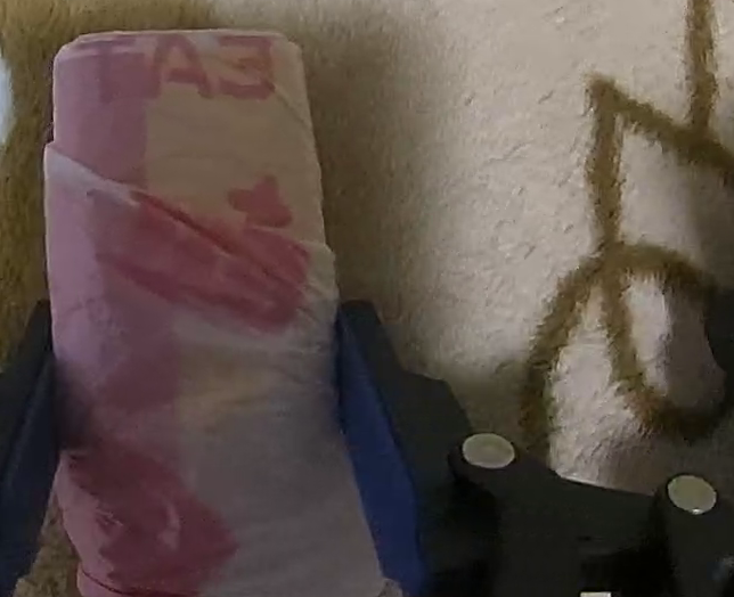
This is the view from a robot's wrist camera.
Between the spot at pixel (262, 26) and the spot at pixel (698, 287), how far is it?
(1) 2.6 centimeters
(2) 4.2 centimeters
(3) 6.8 centimeters
(4) 11.0 centimeters
Answer:
4
The spot at pixel (230, 146) is less than 5 centimeters from camera, true?
(1) Yes
(2) No
Answer:
2
What distance separates the spot at pixel (230, 146) from the spot at pixel (253, 140)? Answer in centimetres.
Answer:
0.4 centimeters.
ok so the spot at pixel (182, 361) and the spot at pixel (710, 561), which one is further away from the camera in this shot
(1) the spot at pixel (710, 561)
(2) the spot at pixel (182, 361)
Answer:
2
At what distance from the camera does the spot at pixel (406, 561) appear?
(1) 2.0 centimeters
(2) 16.3 centimeters
(3) 4.1 centimeters
(4) 8.2 centimeters
Answer:
4
In the actual world, the spot at pixel (710, 561) is how far from the spot at pixel (406, 561)?
(1) 3.7 centimeters
(2) 1.9 centimeters
Answer:
1
Would the spot at pixel (253, 140) be more than 5 centimeters from the camera in this shot?
(1) Yes
(2) No
Answer:
1
How far away from the viewer does the spot at pixel (262, 26) sit?
(1) 13.3 centimeters
(2) 45.4 centimeters
(3) 7.2 centimeters
(4) 24.6 centimeters
Answer:
1
